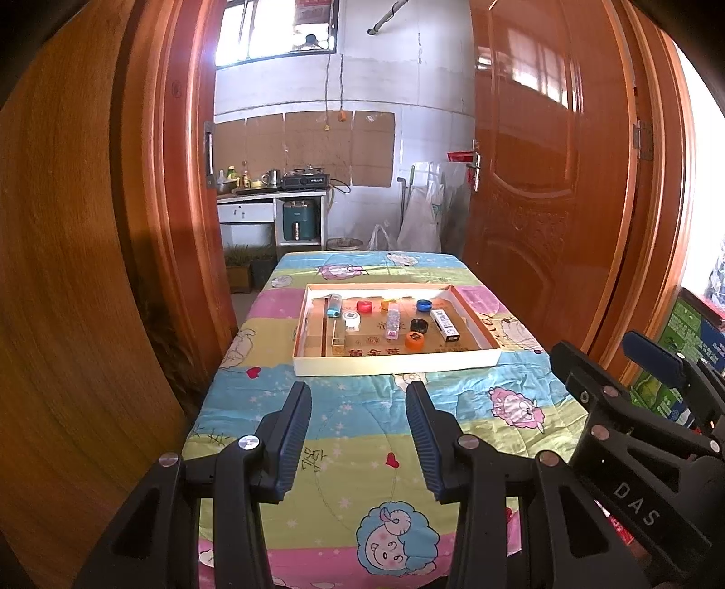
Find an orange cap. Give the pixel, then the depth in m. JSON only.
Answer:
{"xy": [413, 340], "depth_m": 0.421}

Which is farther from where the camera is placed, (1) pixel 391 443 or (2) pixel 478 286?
(2) pixel 478 286

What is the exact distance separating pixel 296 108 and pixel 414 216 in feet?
4.492

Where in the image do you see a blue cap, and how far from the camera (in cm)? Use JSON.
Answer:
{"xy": [424, 306], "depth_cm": 51.1}

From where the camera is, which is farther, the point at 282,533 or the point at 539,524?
the point at 282,533

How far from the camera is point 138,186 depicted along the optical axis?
20.6 cm

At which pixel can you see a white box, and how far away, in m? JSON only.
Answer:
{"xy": [445, 325], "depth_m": 0.457}

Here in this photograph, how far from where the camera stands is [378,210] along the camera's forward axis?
2181mm

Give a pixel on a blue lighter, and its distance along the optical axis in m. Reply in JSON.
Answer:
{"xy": [334, 305], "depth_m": 0.505}

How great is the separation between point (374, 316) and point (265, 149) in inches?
84.07

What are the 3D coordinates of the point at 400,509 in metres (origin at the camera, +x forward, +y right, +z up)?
(0.213, 0.037, -0.179)

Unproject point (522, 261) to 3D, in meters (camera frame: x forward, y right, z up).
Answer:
(0.822, 0.555, 0.189)

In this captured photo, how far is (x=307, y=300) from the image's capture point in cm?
52.2

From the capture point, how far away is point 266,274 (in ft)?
6.531

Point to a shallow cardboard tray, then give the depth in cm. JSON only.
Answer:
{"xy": [394, 363], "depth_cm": 36.6}

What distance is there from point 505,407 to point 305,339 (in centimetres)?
31.0

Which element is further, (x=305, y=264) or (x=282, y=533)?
(x=305, y=264)

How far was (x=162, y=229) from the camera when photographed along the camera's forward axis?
246 millimetres

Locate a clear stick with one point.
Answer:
[392, 321]

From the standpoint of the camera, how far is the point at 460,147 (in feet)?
6.488

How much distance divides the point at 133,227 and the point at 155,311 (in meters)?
0.109

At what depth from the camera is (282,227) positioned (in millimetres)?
1854

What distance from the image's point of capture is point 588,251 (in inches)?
20.34
